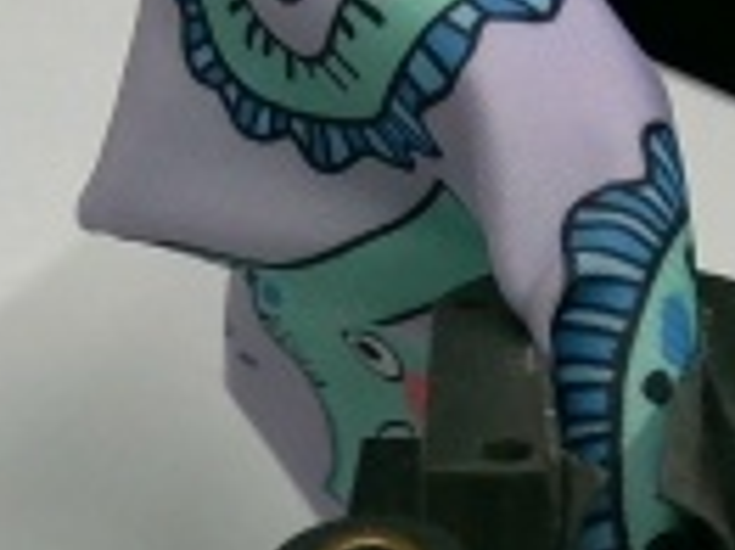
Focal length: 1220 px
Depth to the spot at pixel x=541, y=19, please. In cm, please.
10.6 cm
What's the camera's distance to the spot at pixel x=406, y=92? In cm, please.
10.8 cm
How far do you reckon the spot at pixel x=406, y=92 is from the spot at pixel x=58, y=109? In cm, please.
24.1 cm
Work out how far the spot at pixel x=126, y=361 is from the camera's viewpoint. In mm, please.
273 mm
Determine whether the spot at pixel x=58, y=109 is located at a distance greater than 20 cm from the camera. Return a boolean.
true
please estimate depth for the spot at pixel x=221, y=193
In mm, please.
123 mm
